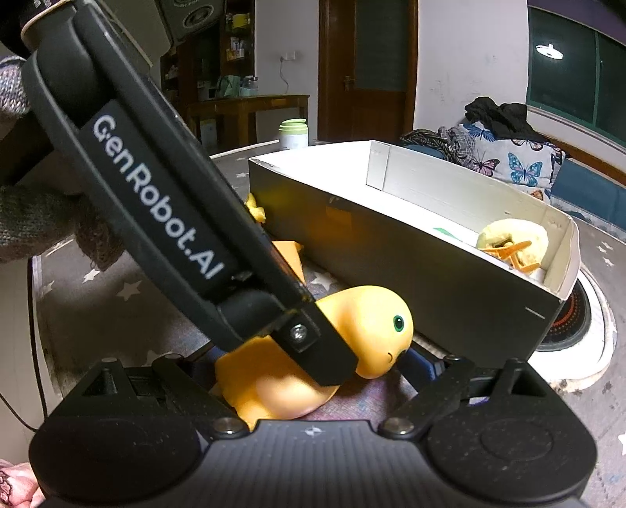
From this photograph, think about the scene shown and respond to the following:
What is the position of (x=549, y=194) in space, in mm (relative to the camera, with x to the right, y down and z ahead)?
(1261, -408, 1127)

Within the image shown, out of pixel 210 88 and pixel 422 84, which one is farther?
pixel 210 88

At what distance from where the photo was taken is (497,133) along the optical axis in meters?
1.22

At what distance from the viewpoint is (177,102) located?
325.8 centimetres

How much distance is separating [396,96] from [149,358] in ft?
7.72

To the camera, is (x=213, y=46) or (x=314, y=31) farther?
(x=213, y=46)

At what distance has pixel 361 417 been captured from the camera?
0.417 ft

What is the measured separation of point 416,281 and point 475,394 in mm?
93

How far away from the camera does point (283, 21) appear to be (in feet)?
6.20

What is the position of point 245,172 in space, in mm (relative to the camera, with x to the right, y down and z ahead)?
(-112, -162, 454)

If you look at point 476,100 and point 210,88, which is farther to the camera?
point 210,88

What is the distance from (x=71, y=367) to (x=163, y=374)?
13.0 cm

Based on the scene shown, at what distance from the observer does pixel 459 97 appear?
149.0cm

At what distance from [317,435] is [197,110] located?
2.62 m

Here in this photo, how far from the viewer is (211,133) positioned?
3552 millimetres

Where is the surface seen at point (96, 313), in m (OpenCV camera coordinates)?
(-0.166, 0.033, 0.176)

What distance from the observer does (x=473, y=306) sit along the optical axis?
141 mm

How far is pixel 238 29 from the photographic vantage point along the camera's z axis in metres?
2.22

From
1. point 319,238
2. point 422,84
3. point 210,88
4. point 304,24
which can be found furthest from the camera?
point 210,88

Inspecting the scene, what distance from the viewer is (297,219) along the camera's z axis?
233mm

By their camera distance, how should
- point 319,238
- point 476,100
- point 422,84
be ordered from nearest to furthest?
1. point 319,238
2. point 476,100
3. point 422,84

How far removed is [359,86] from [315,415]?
254.4 cm

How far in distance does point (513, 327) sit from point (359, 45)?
2.57 meters
